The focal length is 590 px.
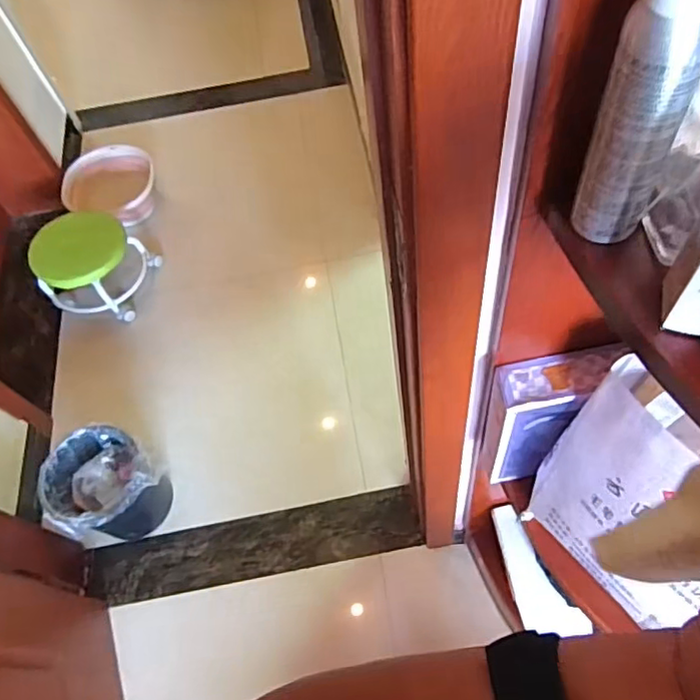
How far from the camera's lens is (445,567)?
126.5 centimetres

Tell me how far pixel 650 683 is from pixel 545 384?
1.453 feet

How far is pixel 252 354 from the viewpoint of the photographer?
1.687 m

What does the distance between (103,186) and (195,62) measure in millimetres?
798

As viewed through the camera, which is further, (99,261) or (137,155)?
(137,155)

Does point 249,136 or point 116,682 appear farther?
point 249,136

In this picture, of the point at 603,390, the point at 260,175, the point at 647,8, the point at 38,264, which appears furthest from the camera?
the point at 260,175

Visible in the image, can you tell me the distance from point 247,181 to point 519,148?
1.709 metres

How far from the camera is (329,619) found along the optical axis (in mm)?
1289

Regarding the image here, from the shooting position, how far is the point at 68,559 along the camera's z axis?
1.342m

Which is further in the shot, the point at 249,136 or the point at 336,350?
the point at 249,136

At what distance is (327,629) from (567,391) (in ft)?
3.112

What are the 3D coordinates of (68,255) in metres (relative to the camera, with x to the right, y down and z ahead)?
(-0.736, -0.242, 1.629)

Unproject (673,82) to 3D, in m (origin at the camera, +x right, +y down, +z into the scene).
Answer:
(0.162, -0.132, 0.290)

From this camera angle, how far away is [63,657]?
105.7 cm

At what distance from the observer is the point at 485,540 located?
118.9cm

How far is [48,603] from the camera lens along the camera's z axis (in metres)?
1.061

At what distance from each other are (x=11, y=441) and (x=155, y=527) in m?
0.381

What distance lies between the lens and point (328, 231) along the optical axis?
6.555 feet

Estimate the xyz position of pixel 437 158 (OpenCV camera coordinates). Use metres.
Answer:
(0.057, -0.121, 0.380)

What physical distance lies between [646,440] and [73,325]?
5.221ft

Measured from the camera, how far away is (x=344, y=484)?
4.576 ft

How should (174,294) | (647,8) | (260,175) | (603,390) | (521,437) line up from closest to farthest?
(647,8) → (603,390) → (521,437) → (174,294) → (260,175)
